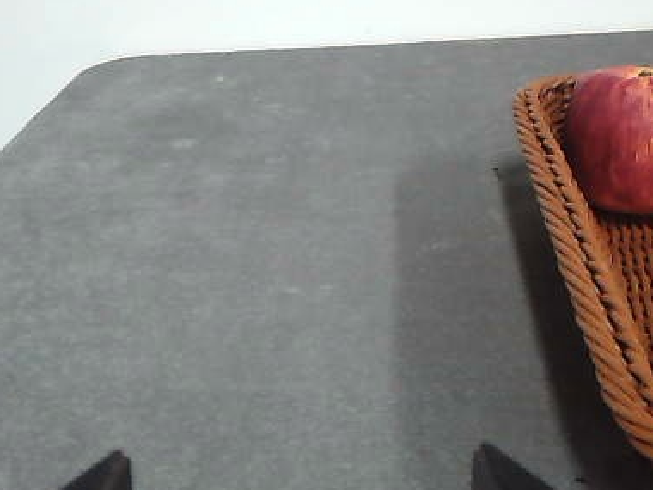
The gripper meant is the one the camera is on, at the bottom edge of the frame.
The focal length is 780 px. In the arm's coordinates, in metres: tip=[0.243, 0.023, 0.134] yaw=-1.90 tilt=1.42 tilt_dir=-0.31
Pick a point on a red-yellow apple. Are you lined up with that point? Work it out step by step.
Red-yellow apple: pixel (643, 138)
Where the gripper would land, going straight down: below the picture
Error right in the picture ≈ 0.149 m
Error up in the picture ≈ 0.248 m
Picture right, in the arm's axes = (cos(yaw), sin(yaw)) = (cos(-1.90), sin(-1.90)) = (-0.323, -0.946)
Picture up, in the arm's axes = (-sin(yaw), cos(yaw)) = (0.946, -0.323)
Move = error right × picture right + error up × picture up = 0.149 × (-0.323, -0.946) + 0.248 × (0.946, -0.323) = (0.186, -0.221) m
Target = tip + move = (0.243, 0.023) + (0.186, -0.221) = (0.429, -0.198) m
Distance to move = √(0.186² + (-0.221)²) = 0.289 m
Lined up (within 0.02 m)? 0.289 ≥ 0.02, so no
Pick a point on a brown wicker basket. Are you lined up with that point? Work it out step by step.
Brown wicker basket: pixel (621, 367)
Where the gripper would land, going straight down: below the picture
Error right in the picture ≈ 0.085 m
Error up in the picture ≈ 0.089 m
Picture right, in the arm's axes = (cos(yaw), sin(yaw)) = (cos(-1.90), sin(-1.90)) = (-0.323, -0.946)
Picture up, in the arm's axes = (-sin(yaw), cos(yaw)) = (0.946, -0.323)
Move = error right × picture right + error up × picture up = 0.085 × (-0.323, -0.946) + 0.089 × (0.946, -0.323) = (0.057, -0.109) m
Target = tip + move = (0.243, 0.023) + (0.057, -0.109) = (0.300, -0.086) m
Distance to move = √(0.057² + (-0.109)²) = 0.123 m
Lined up (within 0.02 m)? 0.123 ≥ 0.02, so no
